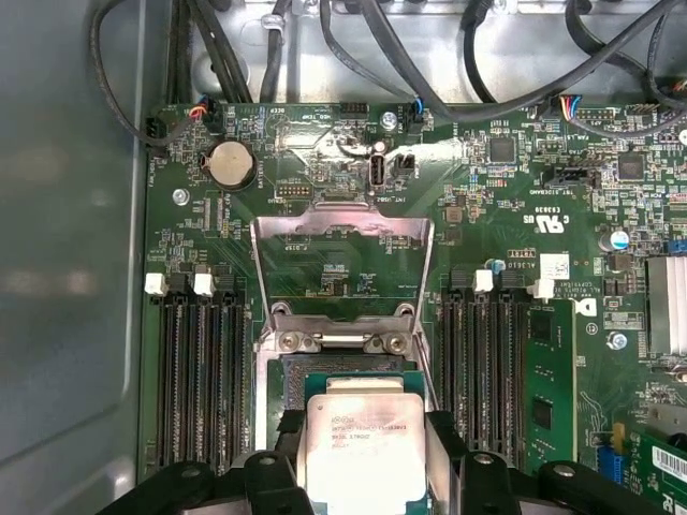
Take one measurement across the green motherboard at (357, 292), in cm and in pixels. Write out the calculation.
Real span ≈ 21.0 cm
Edges: (163, 289), (646, 297)
Apparent span = sqrt((646 - 163)^2 + (297 - 289)^2) = 483 px
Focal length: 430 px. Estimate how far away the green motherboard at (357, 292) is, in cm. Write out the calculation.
Depth = focal length * real span / apparent span = 430 * 21.0 / 483 = 18.7 cm
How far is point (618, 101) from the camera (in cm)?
20.4
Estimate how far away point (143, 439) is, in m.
0.186
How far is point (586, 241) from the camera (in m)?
0.189
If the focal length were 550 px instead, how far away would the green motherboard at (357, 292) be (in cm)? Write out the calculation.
Depth = focal length * real span / apparent span = 550 * 21.0 / 483 = 23.9 cm
